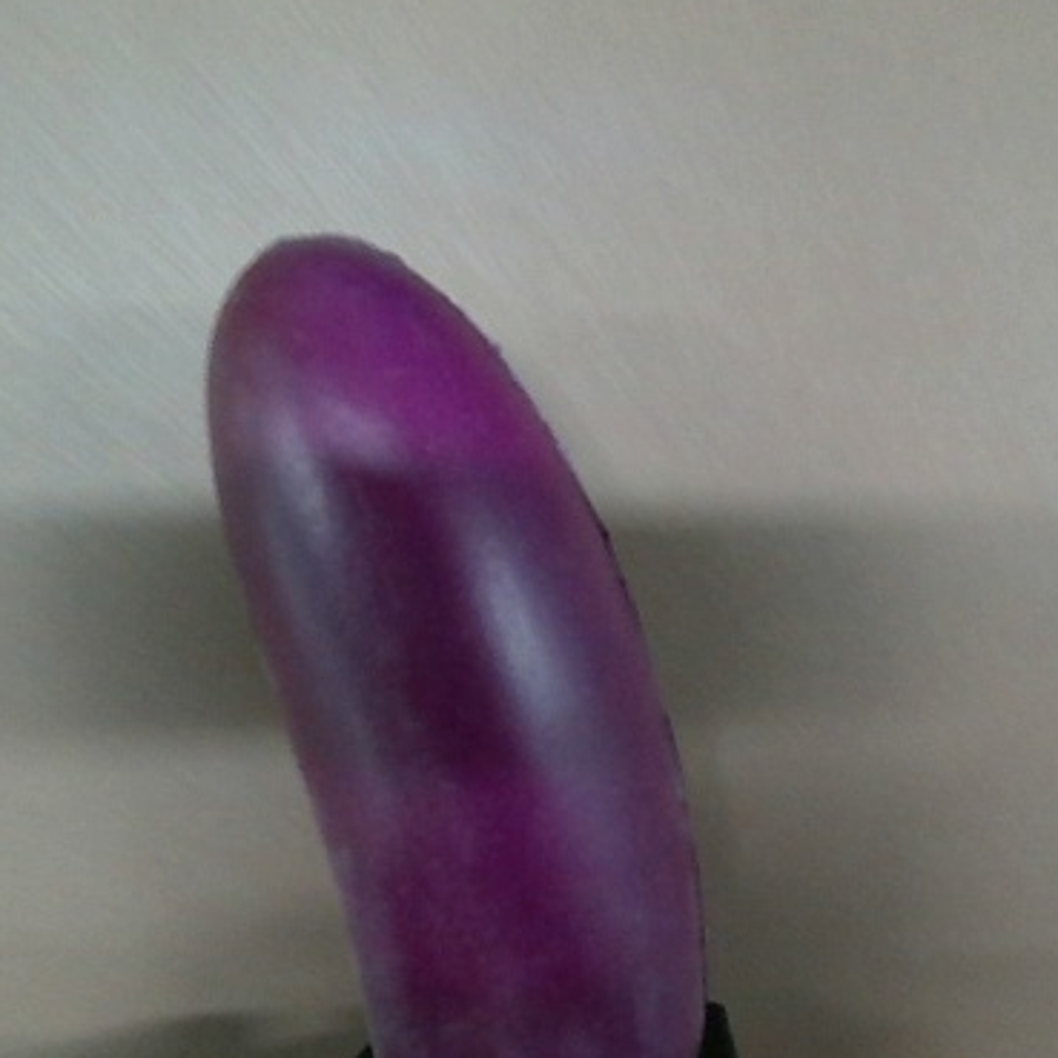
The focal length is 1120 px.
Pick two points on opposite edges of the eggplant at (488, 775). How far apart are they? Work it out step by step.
Physical size ≈ 3.5 cm
Endpoints: (317, 815), (669, 734)
Apparent size = √((669 − 317)² + (815 − 734)²) = 361 px
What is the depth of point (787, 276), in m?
0.149
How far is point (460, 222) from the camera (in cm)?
14.0
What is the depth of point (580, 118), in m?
0.141
